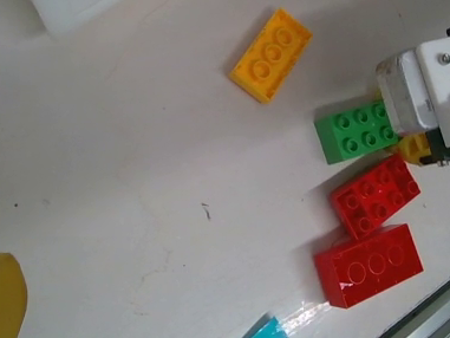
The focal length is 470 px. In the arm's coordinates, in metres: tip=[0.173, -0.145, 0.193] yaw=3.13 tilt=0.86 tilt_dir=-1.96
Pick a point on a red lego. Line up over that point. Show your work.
Red lego: at (356, 270)
Going straight down, the gripper lands at: (126, 269)
Offset right in the image ≈ 0.134 m
Offset up in the image ≈ -0.001 m
Image right, in the arm's axes = (cos(yaw), sin(yaw)) = (cos(3.13), sin(3.13)) = (-1.000, 0.012)
Image up, in the arm's axes = (-sin(yaw), cos(yaw)) = (-0.012, -1.000)
Move = offset right × image right + offset up × image up = 0.134 × (-1.000, 0.012) + (-0.001) × (-0.012, -1.000) = (-0.134, 0.003) m
Goal = tip + move = (0.173, -0.145) + (-0.134, 0.003) = (0.039, -0.142) m
Distance to move = √((-0.134)² + 0.003²) = 0.134 m
Lined up before moving (within 0.02 m)? 0.134 ≥ 0.02, so no
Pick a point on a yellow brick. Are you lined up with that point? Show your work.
Yellow brick: at (261, 71)
Going straight down, the gripper lands at: (126, 269)
Offset right in the image ≈ 0.078 m
Offset up in the image ≈ 0.124 m
Image right, in the arm's axes = (cos(yaw), sin(yaw)) = (cos(3.13), sin(3.13)) = (-1.000, 0.012)
Image up, in the arm's axes = (-sin(yaw), cos(yaw)) = (-0.012, -1.000)
Move = offset right × image right + offset up × image up = 0.078 × (-1.000, 0.012) + 0.124 × (-0.012, -1.000) = (-0.079, -0.123) m
Goal = tip + move = (0.173, -0.145) + (-0.079, -0.123) = (0.094, -0.268) m
Distance to move = √((-0.079)² + (-0.123)²) = 0.146 m
Lined up (within 0.02 m)? 0.146 ≥ 0.02, so no
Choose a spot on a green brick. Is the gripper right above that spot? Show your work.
Green brick: at (358, 132)
Going straight down, the gripper lands at: (126, 269)
Offset right in the image ≈ 0.141 m
Offset up in the image ≈ 0.085 m
Image right, in the arm's axes = (cos(yaw), sin(yaw)) = (cos(3.13), sin(3.13)) = (-1.000, 0.012)
Image up, in the arm's axes = (-sin(yaw), cos(yaw)) = (-0.012, -1.000)
Move = offset right × image right + offset up × image up = 0.141 × (-1.000, 0.012) + 0.085 × (-0.012, -1.000) = (-0.142, -0.083) m
Goal = tip + move = (0.173, -0.145) + (-0.142, -0.083) = (0.031, -0.228) m
Distance to move = √((-0.142)² + (-0.083)²) = 0.164 m
Lined up (within 0.02 m)? 0.164 ≥ 0.02, so no
